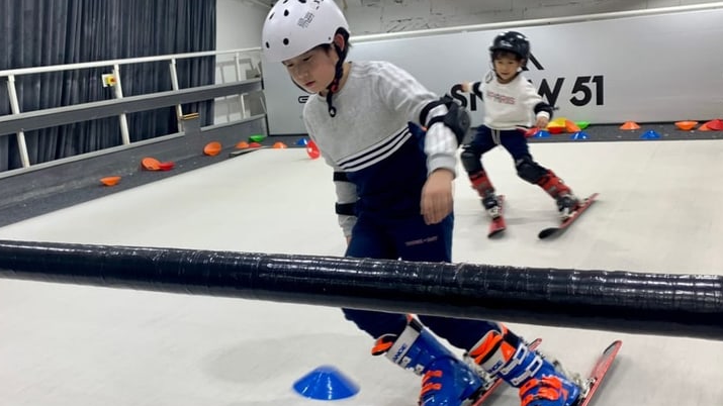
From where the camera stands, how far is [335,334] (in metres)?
2.63

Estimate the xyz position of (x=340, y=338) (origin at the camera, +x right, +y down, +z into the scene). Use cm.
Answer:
(-9, 55, 259)

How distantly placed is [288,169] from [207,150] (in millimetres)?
1856

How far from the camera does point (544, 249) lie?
3562mm

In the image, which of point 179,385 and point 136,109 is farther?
point 136,109

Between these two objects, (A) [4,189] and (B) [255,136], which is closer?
(A) [4,189]

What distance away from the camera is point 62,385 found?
2.27 metres

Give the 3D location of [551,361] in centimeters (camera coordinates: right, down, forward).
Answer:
(57, 48, 198)

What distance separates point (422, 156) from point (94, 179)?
17.6ft

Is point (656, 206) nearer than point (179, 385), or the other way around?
point (179, 385)

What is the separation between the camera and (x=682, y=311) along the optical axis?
40.1 inches

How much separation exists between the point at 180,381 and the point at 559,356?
1376mm

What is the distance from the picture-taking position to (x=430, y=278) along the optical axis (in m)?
1.18

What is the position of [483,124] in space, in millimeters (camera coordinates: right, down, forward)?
(797, -512, 4314)

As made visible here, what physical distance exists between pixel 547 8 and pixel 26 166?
848 centimetres

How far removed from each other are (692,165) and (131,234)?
4438 mm

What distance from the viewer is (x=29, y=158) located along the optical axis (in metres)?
6.33

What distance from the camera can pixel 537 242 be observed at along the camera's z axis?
371cm

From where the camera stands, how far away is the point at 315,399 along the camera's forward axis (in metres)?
2.11

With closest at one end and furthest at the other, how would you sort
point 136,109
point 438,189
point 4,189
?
point 438,189, point 4,189, point 136,109

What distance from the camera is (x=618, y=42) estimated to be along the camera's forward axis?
7842mm

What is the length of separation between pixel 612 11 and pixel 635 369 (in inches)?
374

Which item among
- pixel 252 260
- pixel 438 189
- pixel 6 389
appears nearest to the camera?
pixel 252 260
